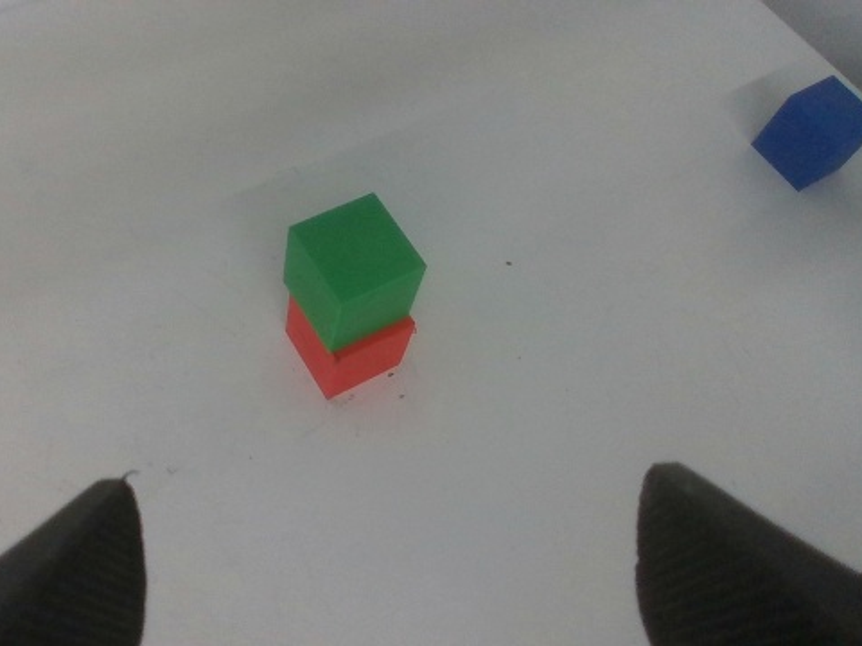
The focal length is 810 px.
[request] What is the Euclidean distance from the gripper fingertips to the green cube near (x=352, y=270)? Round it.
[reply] approx. 11 inches
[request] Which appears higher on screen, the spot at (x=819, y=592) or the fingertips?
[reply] the fingertips
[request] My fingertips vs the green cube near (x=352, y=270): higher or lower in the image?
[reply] lower
